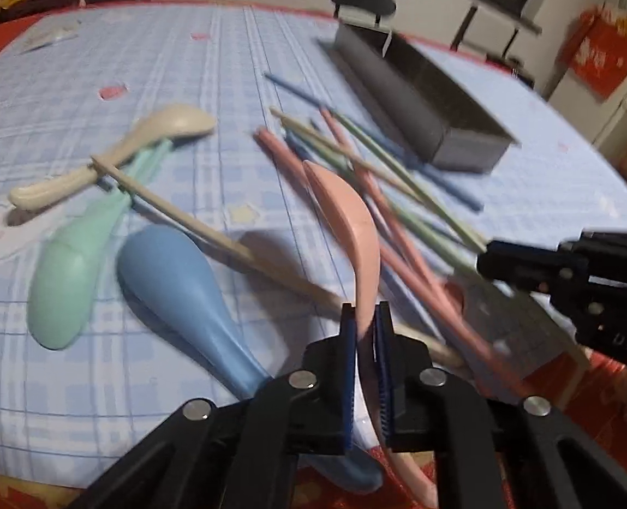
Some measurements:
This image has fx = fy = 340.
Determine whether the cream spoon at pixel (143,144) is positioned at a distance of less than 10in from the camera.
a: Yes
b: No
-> a
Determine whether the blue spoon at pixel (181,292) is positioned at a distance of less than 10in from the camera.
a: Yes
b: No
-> a
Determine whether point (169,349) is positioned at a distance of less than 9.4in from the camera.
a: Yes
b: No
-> a
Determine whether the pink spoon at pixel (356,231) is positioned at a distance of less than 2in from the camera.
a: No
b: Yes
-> a
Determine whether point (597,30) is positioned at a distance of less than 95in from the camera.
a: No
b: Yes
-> b
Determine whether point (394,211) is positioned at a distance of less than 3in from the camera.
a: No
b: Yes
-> a
